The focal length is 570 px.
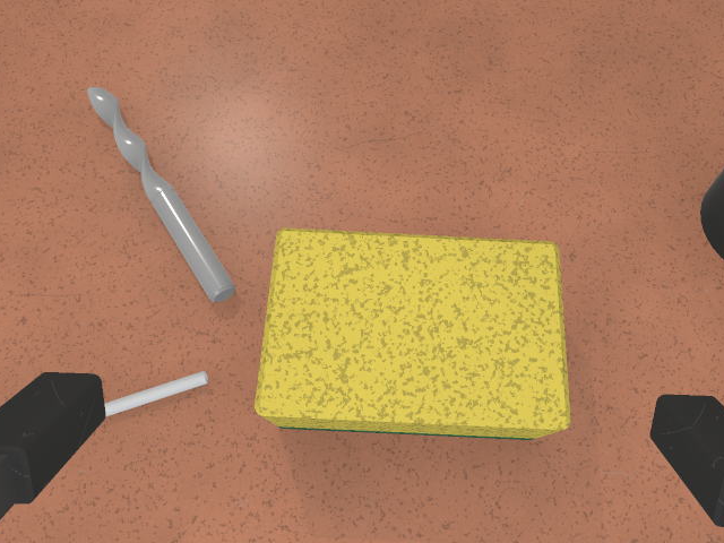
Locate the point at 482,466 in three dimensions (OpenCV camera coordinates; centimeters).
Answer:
(4.1, 6.7, 19.4)

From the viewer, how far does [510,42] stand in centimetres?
25.9

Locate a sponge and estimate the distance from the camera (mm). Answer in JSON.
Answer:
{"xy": [414, 336], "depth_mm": 170}

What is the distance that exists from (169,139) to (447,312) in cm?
14.5

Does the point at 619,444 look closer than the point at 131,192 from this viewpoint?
Yes

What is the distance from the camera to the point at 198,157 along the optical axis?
24.0cm

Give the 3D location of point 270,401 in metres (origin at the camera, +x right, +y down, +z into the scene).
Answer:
(-0.026, 0.037, 0.164)

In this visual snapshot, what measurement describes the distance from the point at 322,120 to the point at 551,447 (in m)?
0.159

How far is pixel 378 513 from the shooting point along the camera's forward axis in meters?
0.189

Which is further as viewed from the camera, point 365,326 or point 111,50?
point 111,50

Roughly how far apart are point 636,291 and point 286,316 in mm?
135

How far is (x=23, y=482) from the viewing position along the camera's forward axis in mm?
80

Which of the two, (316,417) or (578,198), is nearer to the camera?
(316,417)

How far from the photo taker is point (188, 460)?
0.647ft

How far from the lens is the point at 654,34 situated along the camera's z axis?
0.259 m

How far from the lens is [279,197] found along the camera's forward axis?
9.16 inches

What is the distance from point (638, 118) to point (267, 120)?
0.161 m

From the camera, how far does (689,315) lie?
21.1 cm
